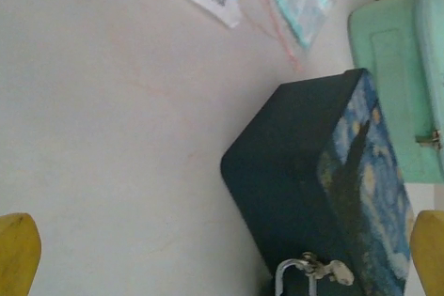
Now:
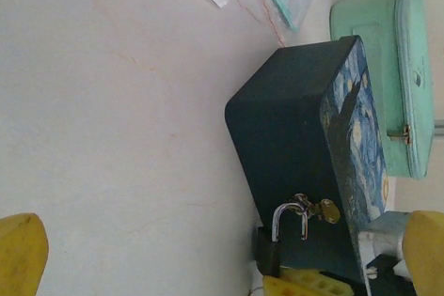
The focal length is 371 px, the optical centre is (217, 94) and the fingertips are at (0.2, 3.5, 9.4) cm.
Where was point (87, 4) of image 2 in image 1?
[100, 37]
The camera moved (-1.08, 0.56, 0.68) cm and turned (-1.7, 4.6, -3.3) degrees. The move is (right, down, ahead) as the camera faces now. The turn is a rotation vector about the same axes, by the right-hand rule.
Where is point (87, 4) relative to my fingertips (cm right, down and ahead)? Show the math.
Same point in image 1: (100, 37)
Lens distortion: small
With the camera's turn undone = (100, 37) rotated by (1.7, -4.6, 3.3) degrees = (70, 16)
Disparity in x = 70 - 87 = -17 px
Pixels from centre = 70 - 217 = -147 px
Depth = (focal length · move right - pixels from centre · move ahead) / disparity = (371 · (-1.08) - (-147) · 0.68) / (-17) = (-400.68 - (-99.96)) / (-17) = -300.72 / (-17) = 17.7 cm
Right of the camera = (x - centre x) · depth / focal length = (87 - 217) · 17.7 / 371 = -6.2 cm
Down from the camera = (y - centre y) · depth / focal length = (4 - 94) · 17.7 / 371 = -4.3 cm
Offset = (right, down, depth) - fingertips = (-6.2, -4.3, 17.7) - (0.2, 3.5, 9.4) = (-6.4, -7.8, 8.3) cm
Would closing now pinch that exact spot? no
